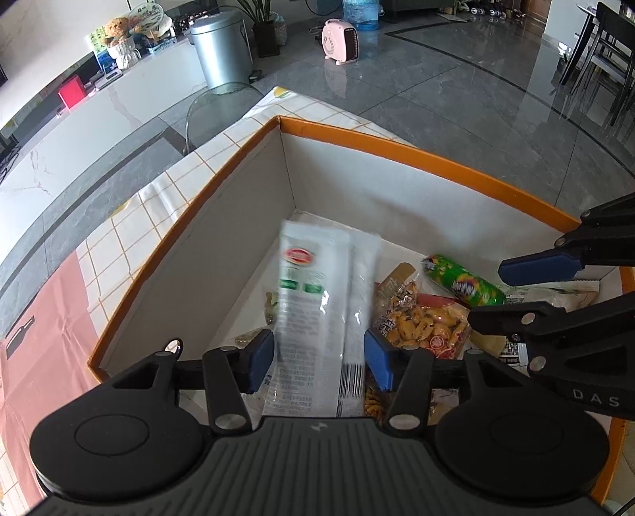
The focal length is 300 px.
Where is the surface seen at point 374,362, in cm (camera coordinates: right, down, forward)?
(2.4, 4.2, 12.1)

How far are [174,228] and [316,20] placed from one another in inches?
92.37

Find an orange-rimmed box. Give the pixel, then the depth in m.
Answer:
(415, 153), 0.177 m

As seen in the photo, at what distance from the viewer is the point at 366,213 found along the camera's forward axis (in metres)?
0.258

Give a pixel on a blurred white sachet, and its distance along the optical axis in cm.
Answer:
(318, 302), 16.0 cm

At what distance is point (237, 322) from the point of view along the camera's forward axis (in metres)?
0.247

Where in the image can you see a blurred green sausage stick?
(462, 282)

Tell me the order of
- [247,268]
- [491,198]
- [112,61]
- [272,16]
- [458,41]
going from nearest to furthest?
[491,198] → [247,268] → [112,61] → [272,16] → [458,41]

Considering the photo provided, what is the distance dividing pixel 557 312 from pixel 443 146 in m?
1.023

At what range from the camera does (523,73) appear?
1.352m

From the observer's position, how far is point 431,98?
1106 millimetres

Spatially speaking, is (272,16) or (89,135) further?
(272,16)

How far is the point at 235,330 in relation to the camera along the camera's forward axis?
0.243 metres

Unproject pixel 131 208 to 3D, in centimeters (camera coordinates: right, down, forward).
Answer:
(-24.4, -7.4, 32.7)

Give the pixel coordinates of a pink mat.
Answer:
[44,318]

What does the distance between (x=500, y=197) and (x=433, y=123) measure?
3.400ft

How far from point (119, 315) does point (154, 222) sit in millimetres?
211

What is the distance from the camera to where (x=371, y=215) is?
0.844 ft

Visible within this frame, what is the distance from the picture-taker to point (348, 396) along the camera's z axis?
13.6 centimetres

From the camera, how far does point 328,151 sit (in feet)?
0.693

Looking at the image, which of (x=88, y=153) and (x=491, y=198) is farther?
(x=88, y=153)
